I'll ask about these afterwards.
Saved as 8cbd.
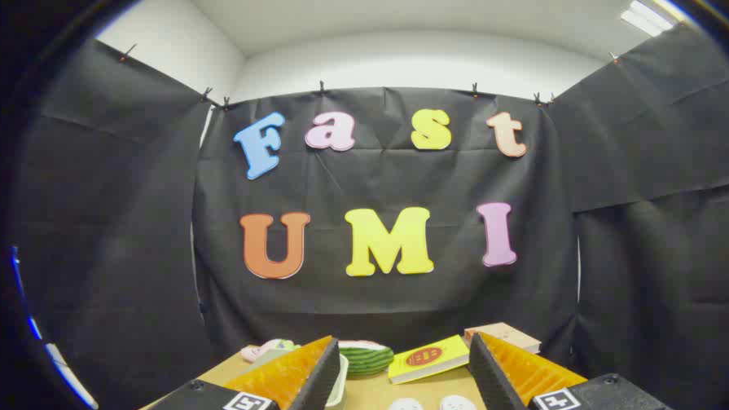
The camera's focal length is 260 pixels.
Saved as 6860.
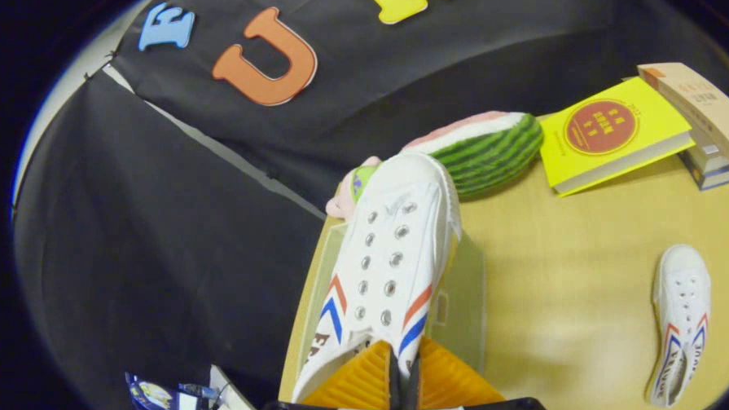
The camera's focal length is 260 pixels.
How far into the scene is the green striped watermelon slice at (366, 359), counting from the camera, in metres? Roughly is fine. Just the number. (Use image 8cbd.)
0.68
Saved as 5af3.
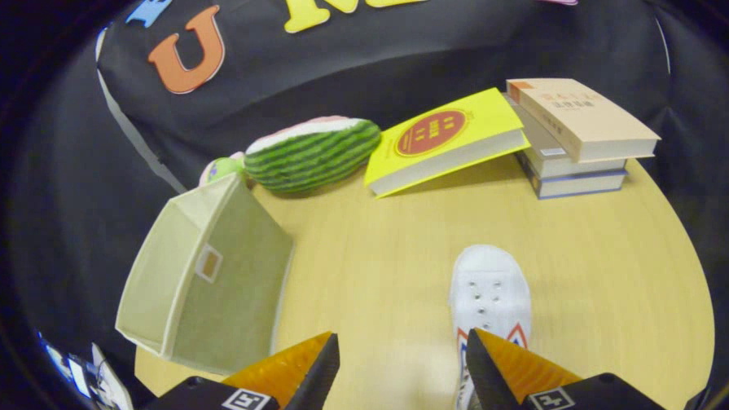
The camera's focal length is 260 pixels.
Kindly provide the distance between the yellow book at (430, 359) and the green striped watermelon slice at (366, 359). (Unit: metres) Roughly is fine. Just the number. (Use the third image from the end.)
0.20
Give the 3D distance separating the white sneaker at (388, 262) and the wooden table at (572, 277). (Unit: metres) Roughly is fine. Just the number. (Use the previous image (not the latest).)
0.30
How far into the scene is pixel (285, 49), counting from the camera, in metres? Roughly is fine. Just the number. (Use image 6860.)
0.53
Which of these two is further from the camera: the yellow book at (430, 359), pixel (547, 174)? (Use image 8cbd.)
pixel (547, 174)
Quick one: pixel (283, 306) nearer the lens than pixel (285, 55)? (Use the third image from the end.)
yes
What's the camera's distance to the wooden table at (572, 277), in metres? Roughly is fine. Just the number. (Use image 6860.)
0.26
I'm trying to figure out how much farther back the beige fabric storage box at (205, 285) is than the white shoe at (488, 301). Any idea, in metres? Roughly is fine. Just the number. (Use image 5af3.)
0.03
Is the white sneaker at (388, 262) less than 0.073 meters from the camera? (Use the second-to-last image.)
no
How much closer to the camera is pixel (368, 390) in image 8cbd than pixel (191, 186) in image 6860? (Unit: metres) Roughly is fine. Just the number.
0.21
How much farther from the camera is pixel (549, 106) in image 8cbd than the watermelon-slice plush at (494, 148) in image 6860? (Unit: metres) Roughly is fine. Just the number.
0.77
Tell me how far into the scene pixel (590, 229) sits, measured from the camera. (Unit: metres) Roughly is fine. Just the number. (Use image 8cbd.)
0.85
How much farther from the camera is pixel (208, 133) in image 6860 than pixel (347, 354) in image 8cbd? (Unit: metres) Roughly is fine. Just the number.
0.17
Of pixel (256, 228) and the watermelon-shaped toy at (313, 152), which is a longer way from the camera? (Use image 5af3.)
watermelon-shaped toy at (313, 152)
